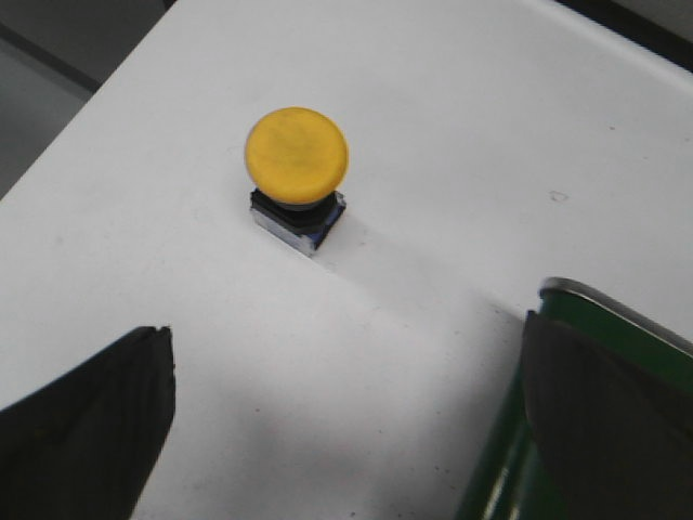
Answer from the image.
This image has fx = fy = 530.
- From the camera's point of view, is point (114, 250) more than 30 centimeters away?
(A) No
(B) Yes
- (A) No
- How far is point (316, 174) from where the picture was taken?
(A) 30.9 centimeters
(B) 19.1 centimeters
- (B) 19.1 centimeters
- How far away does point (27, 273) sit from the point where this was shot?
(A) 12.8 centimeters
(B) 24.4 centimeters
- (B) 24.4 centimeters
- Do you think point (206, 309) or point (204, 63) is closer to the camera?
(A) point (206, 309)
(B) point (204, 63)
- (A) point (206, 309)
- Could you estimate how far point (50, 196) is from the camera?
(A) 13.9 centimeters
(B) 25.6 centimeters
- (B) 25.6 centimeters
